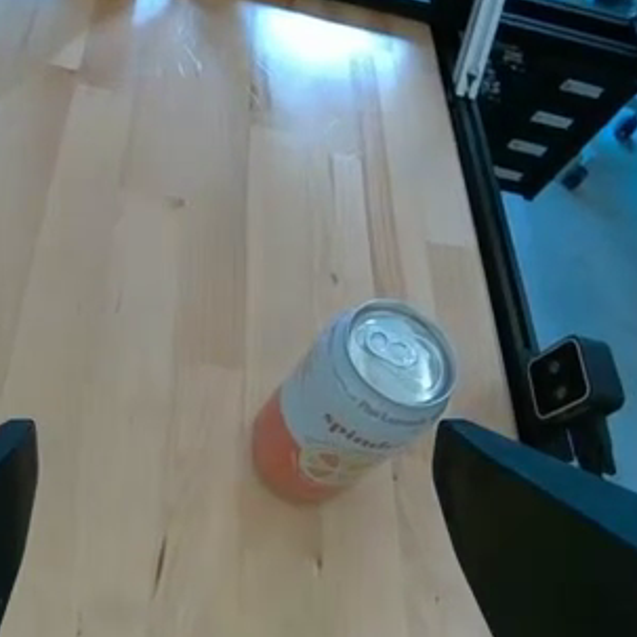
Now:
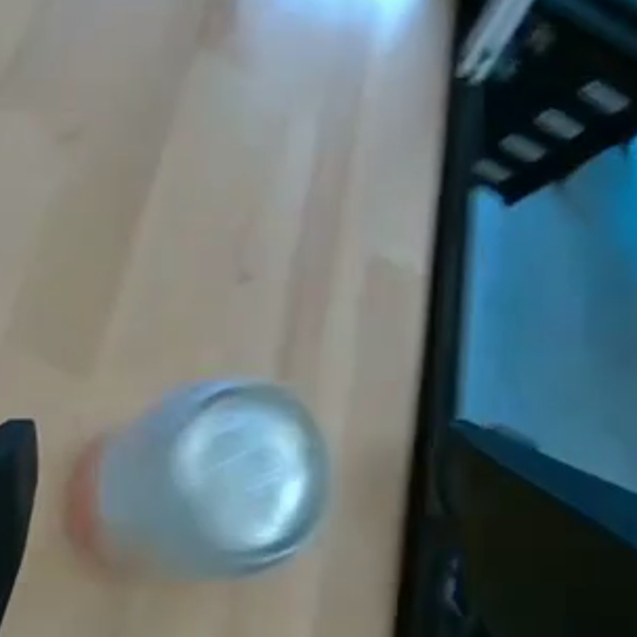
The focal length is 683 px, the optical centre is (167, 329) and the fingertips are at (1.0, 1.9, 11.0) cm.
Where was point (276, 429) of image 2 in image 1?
[404, 330]
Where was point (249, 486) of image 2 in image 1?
[399, 366]
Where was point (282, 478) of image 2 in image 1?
[419, 359]
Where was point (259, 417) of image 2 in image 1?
[389, 320]
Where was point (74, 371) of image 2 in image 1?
[230, 365]
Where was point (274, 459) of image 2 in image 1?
[409, 348]
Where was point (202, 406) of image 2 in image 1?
[350, 326]
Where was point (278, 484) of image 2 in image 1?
[417, 364]
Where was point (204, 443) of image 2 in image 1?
[359, 347]
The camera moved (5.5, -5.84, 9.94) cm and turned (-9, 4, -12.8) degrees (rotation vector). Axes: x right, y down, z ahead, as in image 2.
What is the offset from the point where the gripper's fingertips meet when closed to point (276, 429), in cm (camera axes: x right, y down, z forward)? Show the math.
In image 1: (404, 330)
Lens distortion: small
Without the rotation = (404, 330) rotated by (9, -4, 12.8) degrees = (359, 271)
Disparity in y = 271 - 429 = -158 px
Pixels from centre = 271 - 329 = -58 px
Depth = (focal length * move down - pixels from centre * move ahead) / disparity = (683 * (-5.84) - (-58) * 9.94) / (-158) = (-3988.72 - (-576.52)) / (-158) = -3412.2 / (-158) = 21.6 cm
Right of the camera = (x - centre x) * depth / focal length = (276 - 167) * 21.6 / 683 = 3.4 cm
Down from the camera = (y - centre y) * depth / focal length = (429 - 329) * 21.6 / 683 = 3.2 cm
Offset = (right, down, depth) - fingertips = (3.4, 3.2, 21.6) - (1.0, 1.9, 11.0) = (2.4, 1.3, 10.6) cm
Between the fingers? no
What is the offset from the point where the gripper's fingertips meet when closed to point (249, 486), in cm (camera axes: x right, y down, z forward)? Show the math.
In image 1: (399, 366)
Lens distortion: small
Without the rotation = (399, 366) rotated by (9, -4, 12.8) degrees = (345, 304)
Disparity in y = 304 - 486 = -182 px
Pixels from centre = 304 - 329 = -25 px
Depth = (focal length * move down - pixels from centre * move ahead) / disparity = (683 * (-5.84) - (-25) * 9.94) / (-182) = (-3988.72 - (-248.5)) / (-182) = -3740.22 / (-182) = 20.6 cm
Right of the camera = (x - centre x) * depth / focal length = (249 - 167) * 20.6 / 683 = 2.5 cm
Down from the camera = (y - centre y) * depth / focal length = (486 - 329) * 20.6 / 683 = 4.7 cm
Offset = (right, down, depth) - fingertips = (2.5, 4.7, 20.6) - (1.0, 1.9, 11.0) = (1.5, 2.8, 9.6) cm
Between the fingers? no
